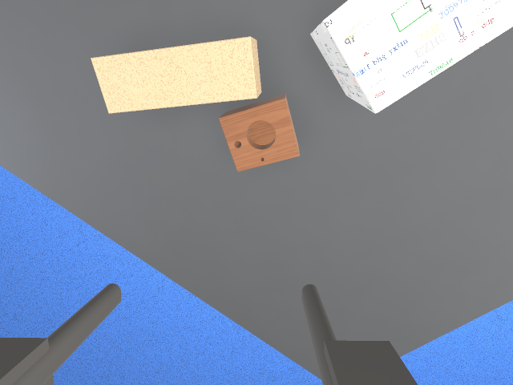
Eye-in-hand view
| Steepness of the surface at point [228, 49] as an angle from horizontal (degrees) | 0 |
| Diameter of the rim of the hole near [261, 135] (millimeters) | 34 |
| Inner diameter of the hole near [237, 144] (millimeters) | 9 |
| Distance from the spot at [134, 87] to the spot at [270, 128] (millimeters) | 153 |
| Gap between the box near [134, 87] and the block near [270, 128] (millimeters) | 10 |
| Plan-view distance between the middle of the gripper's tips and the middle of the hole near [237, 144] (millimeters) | 29 |
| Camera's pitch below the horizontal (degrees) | 64 |
